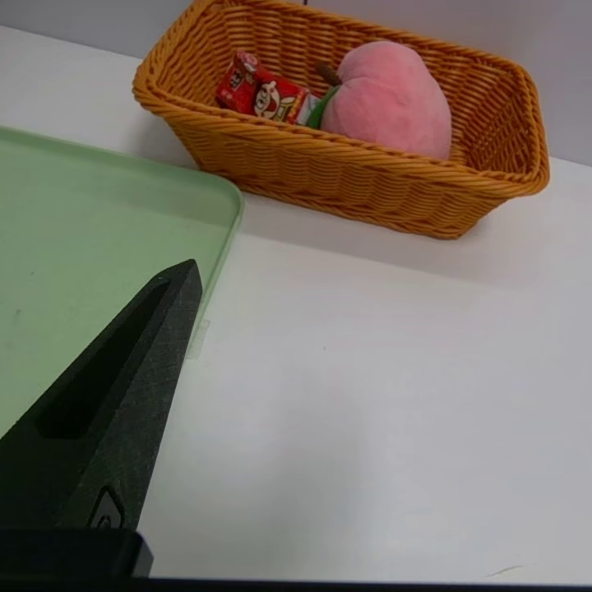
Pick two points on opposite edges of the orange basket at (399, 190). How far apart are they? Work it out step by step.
Actual span ≈ 28.9 cm
Opposite edges: (140, 64), (547, 168)
Span in the image = √((547 − 140)² + (168 − 64)²) = 420 px
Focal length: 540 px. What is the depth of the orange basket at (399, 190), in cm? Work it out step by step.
Depth = focal length × actual span / span in the image = 540 × 28.9 / 420 = 37.2 cm
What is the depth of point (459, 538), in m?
0.29
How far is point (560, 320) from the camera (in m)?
0.41
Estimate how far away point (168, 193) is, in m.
0.41
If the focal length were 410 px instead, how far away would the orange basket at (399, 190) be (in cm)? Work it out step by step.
Depth = focal length × actual span / span in the image = 410 × 28.9 / 420 = 28.2 cm
